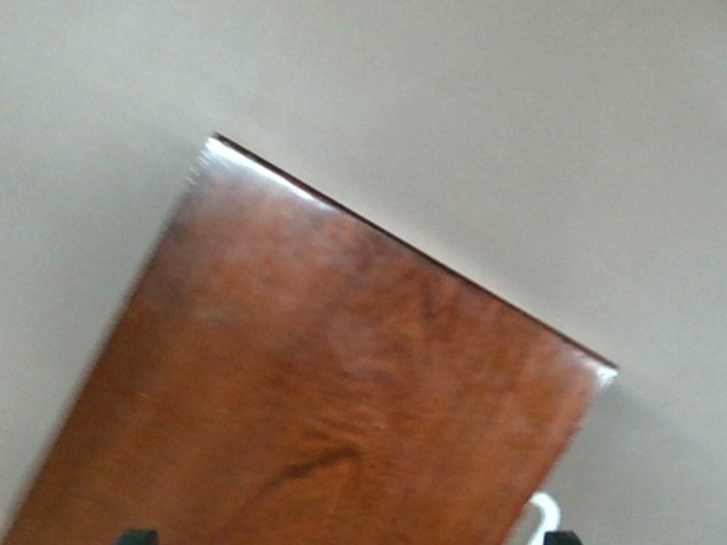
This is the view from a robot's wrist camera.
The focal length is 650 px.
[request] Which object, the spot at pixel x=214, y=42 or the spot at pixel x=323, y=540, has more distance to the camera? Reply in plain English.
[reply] The farther one is the spot at pixel x=214, y=42.
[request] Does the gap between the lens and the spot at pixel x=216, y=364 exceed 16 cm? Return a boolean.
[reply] true
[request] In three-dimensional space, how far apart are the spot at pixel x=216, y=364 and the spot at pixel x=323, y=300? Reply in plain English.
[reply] Roughly 7.2 cm in a straight line.
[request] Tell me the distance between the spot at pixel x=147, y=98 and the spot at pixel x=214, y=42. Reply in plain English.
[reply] Around 7.8 cm, point to point.
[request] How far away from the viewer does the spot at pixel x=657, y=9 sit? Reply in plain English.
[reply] Around 54.6 cm.
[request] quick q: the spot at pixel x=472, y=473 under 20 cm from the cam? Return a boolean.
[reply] false
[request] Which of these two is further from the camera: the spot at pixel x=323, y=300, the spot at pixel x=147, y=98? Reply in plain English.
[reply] The spot at pixel x=147, y=98, it's more distant.
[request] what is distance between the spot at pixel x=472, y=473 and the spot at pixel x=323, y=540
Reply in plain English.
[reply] I get 9.3 cm.
